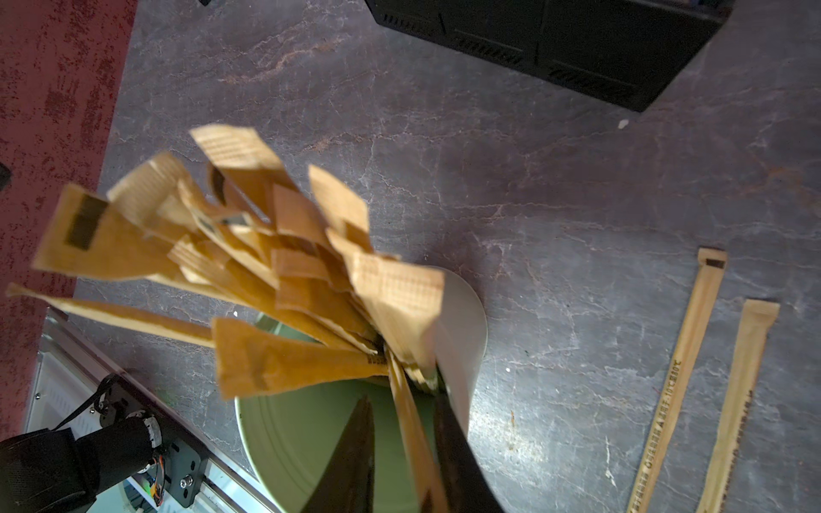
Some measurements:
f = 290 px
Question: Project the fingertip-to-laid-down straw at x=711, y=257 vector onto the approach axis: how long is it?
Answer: 11.4 centimetres

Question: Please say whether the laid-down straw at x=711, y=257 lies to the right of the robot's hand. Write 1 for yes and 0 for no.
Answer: 1

